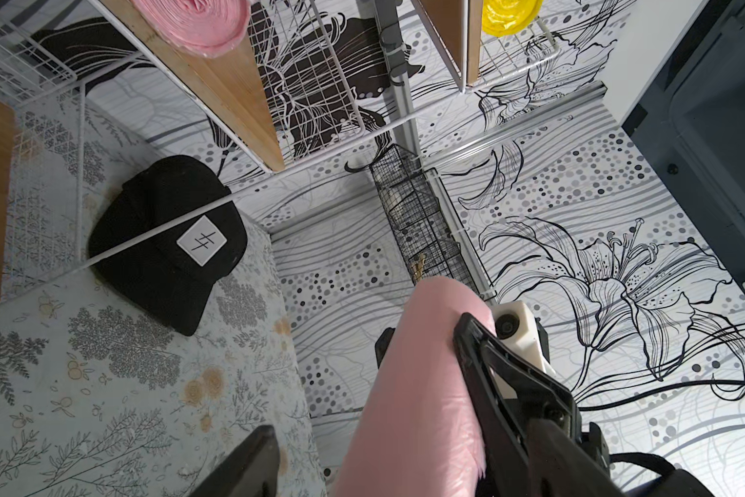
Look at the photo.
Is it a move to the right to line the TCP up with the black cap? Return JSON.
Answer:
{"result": false}
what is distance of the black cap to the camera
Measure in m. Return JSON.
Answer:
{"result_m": 0.413}
